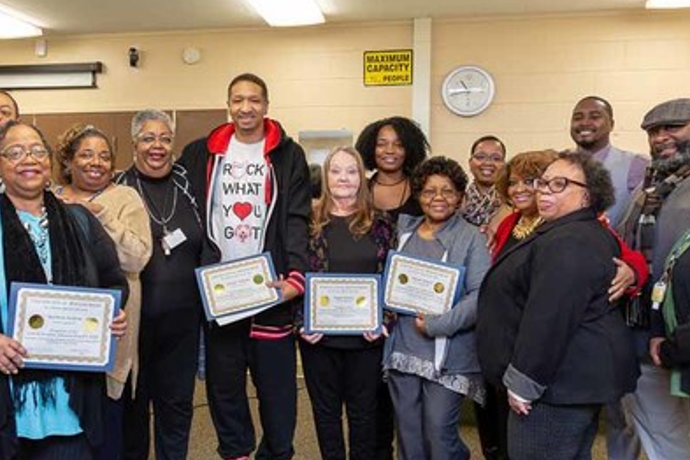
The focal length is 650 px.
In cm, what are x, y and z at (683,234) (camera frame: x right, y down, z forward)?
(113, 2, 227)

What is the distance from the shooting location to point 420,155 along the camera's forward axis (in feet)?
9.77

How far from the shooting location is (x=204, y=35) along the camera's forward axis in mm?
6197

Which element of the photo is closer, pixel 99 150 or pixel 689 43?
pixel 99 150

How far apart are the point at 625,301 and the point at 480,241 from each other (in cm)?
56

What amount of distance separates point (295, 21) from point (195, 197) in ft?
11.6

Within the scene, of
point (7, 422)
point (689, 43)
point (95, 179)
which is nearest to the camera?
point (7, 422)

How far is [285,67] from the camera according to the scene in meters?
6.14

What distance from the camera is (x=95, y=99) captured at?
631 centimetres

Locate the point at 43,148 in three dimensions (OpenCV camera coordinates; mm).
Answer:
(-896, -242, 1876)

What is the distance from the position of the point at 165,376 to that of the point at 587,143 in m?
2.40

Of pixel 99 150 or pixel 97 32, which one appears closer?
pixel 99 150

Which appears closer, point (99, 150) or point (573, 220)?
point (573, 220)

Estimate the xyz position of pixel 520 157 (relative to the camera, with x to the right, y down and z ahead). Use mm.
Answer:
(665, -277, 2547)

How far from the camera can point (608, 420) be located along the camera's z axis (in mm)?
2965

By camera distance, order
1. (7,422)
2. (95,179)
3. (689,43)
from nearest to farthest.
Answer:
1. (7,422)
2. (95,179)
3. (689,43)

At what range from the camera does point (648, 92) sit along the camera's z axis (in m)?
5.83

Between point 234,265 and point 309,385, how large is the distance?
24.4 inches

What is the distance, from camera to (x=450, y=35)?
19.6 ft

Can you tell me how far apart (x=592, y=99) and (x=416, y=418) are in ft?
6.27

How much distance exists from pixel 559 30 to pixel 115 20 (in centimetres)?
394

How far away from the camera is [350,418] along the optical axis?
271cm

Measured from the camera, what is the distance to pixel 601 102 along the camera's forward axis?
346 cm
